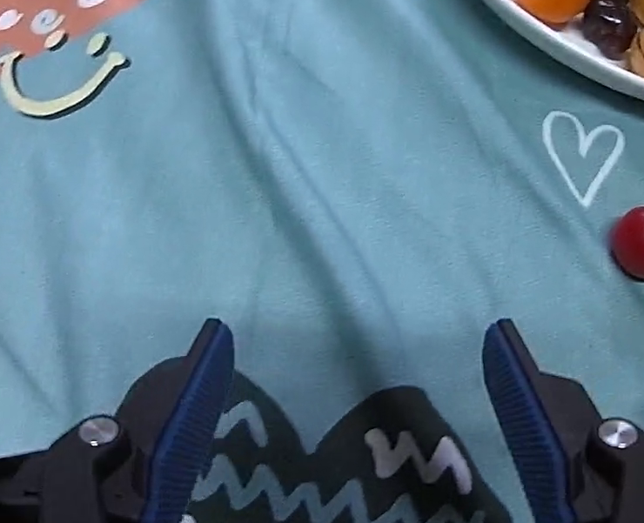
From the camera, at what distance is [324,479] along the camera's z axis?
0.180 m

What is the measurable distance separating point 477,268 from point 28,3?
0.954 feet

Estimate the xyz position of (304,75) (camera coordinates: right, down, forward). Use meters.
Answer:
(-0.009, -0.088, 0.244)

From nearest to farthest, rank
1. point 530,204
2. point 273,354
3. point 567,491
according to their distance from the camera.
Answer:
point 567,491
point 273,354
point 530,204

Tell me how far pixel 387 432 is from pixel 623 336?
0.109 m

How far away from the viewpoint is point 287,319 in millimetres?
202

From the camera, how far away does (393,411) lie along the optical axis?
0.612 ft

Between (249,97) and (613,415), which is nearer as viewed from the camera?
(613,415)

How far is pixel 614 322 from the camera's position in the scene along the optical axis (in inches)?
8.02

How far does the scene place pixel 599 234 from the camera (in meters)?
0.217

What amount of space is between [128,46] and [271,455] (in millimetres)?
207

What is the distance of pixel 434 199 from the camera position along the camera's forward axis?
223mm

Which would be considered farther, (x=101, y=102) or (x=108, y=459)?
(x=101, y=102)

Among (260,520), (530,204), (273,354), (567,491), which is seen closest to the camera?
(567,491)

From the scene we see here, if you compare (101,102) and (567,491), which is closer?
(567,491)

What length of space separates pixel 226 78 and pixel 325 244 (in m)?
0.096

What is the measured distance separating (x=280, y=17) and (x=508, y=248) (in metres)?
0.163

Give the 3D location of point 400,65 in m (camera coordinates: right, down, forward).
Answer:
(0.038, -0.095, 0.246)

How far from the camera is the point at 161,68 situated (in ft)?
0.797

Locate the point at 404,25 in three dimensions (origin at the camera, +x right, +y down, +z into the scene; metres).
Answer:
(0.042, -0.120, 0.253)

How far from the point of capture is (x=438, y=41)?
0.817 feet

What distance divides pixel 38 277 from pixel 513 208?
0.206 meters

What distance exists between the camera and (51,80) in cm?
24.0
